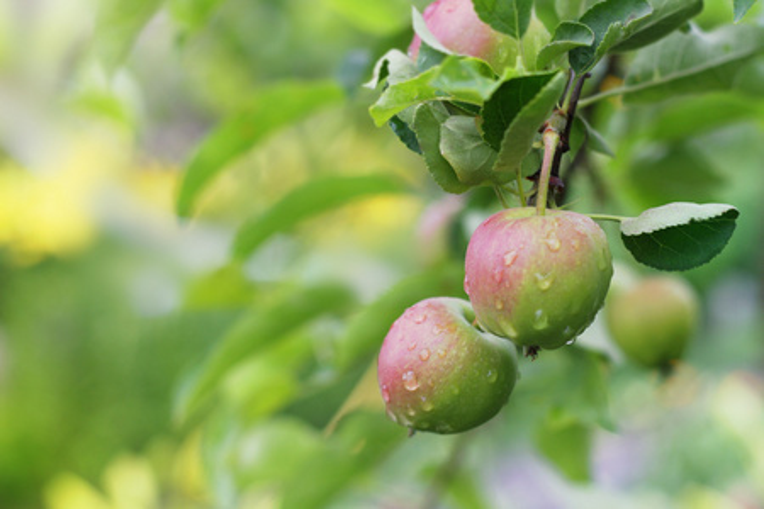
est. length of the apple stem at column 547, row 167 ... 0.030 meters
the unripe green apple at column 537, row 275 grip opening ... 0.049 meters
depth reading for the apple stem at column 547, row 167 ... 0.424 meters
